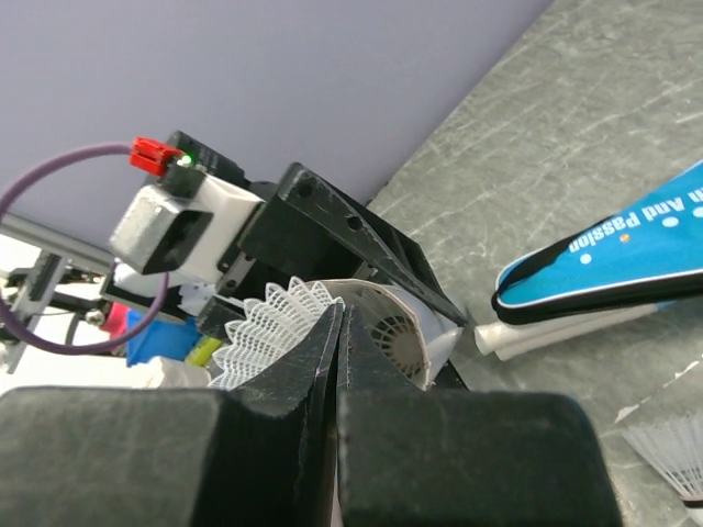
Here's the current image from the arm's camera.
Relative to the camera, point (x=199, y=206) sits at a depth of 23.0 cm.
The camera's distance to point (x=368, y=130) comes out to 73.0 cm.
The estimated depth of point (x=577, y=123) from the camera is 54.8 cm.
